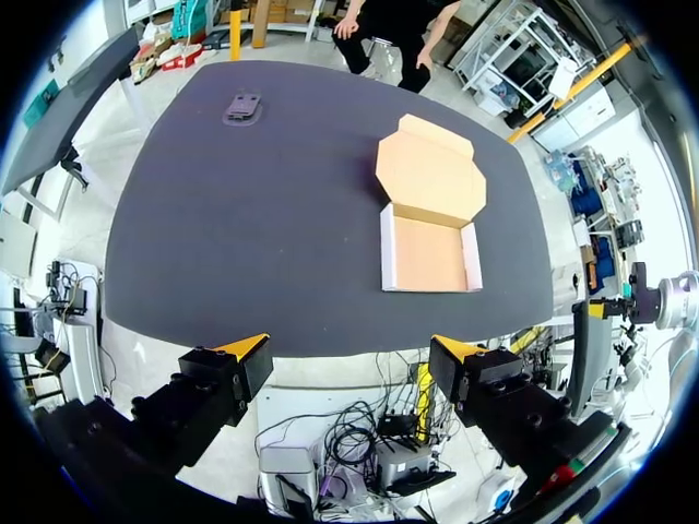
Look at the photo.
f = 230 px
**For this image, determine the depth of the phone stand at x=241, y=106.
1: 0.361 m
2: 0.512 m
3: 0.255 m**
1

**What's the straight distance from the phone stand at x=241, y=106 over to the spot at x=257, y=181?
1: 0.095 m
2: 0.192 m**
2

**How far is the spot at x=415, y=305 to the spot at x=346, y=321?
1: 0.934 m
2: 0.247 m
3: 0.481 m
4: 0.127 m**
4

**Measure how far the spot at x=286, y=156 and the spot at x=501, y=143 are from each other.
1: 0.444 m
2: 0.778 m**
2

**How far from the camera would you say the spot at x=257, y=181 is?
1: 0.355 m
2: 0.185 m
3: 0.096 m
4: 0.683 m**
1

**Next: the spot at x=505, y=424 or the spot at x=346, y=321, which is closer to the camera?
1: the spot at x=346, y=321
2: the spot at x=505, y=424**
2

